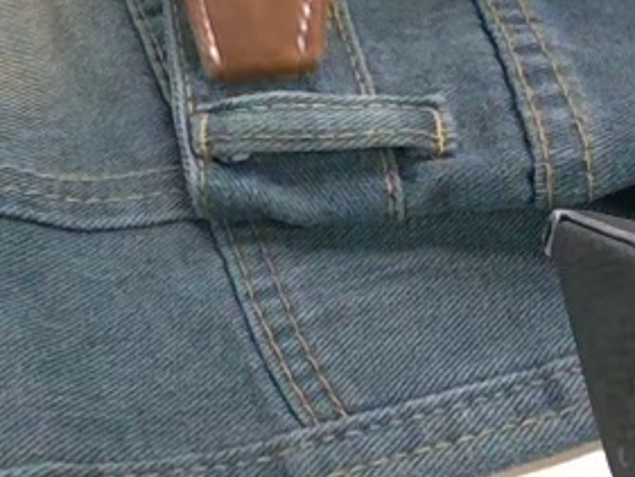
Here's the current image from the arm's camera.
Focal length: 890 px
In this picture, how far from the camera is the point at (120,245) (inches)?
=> 6.9 inches.
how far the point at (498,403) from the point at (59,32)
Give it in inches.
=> 4.7 inches.
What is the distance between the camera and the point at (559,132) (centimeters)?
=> 17.9 centimeters.
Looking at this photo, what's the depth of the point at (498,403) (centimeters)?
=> 18.2 centimeters.
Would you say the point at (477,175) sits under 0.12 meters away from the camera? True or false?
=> False.
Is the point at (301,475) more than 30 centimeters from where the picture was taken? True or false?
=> False.
